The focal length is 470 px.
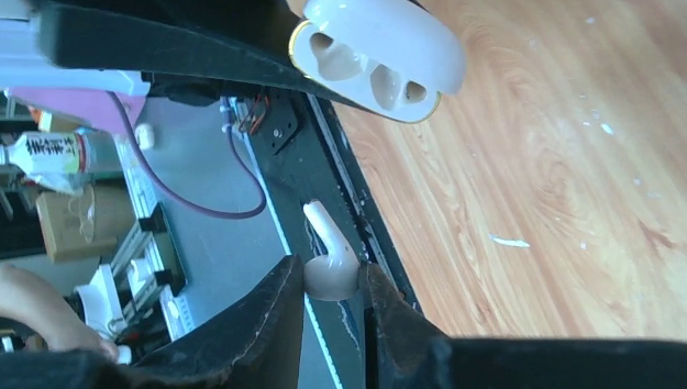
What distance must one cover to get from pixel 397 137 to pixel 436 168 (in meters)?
0.05

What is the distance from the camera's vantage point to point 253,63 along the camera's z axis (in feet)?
0.54

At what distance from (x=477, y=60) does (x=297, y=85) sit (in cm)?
23.9

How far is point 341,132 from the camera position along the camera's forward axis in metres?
0.51

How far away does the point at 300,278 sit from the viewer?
5.04 inches

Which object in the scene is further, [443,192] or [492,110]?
[443,192]

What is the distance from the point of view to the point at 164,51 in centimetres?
15.6

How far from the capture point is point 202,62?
0.16 metres

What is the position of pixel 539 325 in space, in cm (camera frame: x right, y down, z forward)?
(14.7, 9.8, 34.6)

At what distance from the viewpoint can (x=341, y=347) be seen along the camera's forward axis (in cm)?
51.7

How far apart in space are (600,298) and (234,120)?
0.49 metres

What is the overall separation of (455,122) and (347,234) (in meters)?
0.17

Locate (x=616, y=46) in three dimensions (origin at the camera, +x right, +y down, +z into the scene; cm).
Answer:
(17.1, -9.2, 29.4)

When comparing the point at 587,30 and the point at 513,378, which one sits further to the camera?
the point at 587,30

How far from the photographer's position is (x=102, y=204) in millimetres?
3335

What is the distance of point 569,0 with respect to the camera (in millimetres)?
313

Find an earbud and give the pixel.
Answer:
(330, 263)
